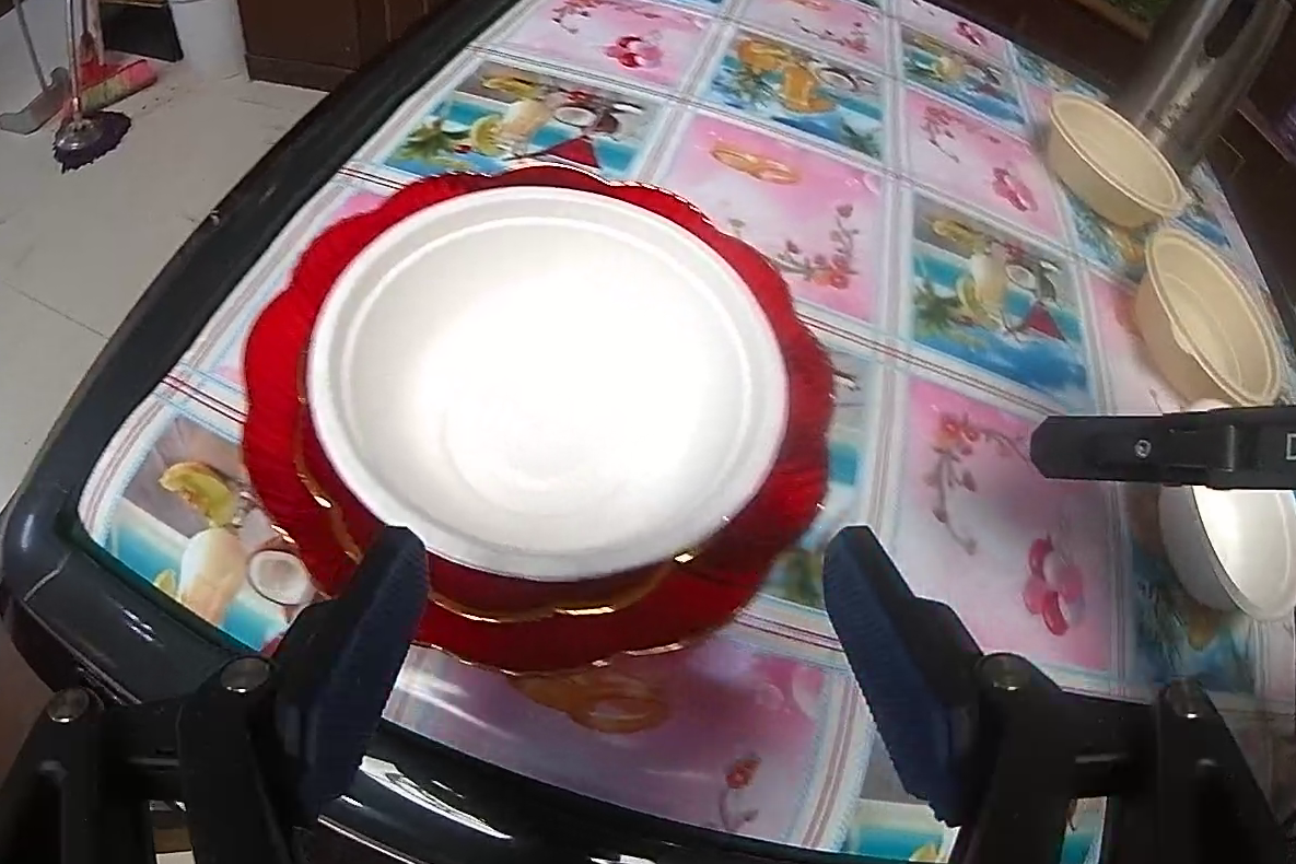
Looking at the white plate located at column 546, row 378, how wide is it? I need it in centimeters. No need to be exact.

about 15 centimeters

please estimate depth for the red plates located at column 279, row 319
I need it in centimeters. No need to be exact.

about 22 centimeters

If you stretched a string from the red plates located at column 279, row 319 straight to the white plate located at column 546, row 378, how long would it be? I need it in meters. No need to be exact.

about 0.11 meters

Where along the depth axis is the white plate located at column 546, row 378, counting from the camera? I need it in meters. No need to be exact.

about 0.27 meters

